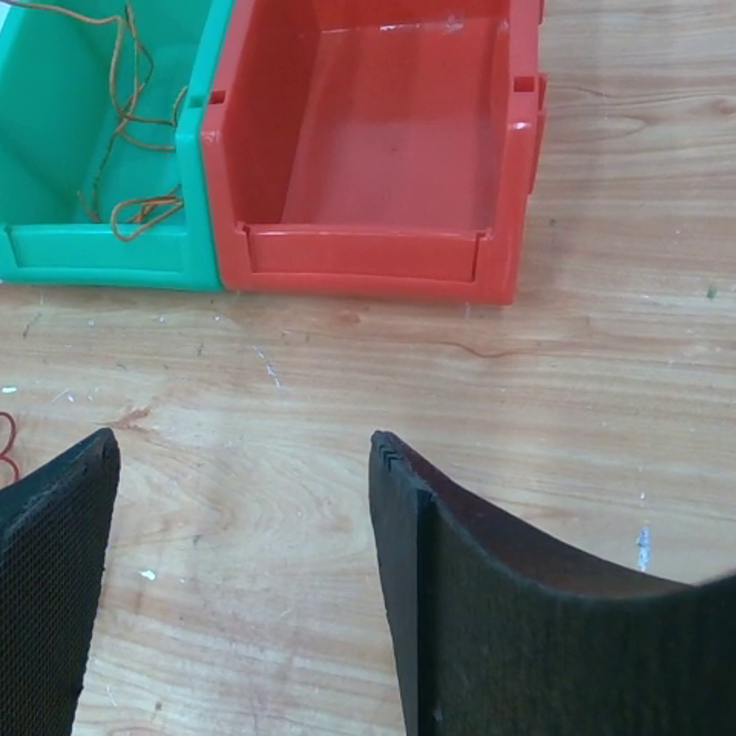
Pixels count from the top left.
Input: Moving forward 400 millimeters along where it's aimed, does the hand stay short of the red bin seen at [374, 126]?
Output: no
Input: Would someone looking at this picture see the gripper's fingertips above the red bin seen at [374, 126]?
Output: no
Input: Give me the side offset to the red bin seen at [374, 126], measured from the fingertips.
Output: right by 0.056 meters
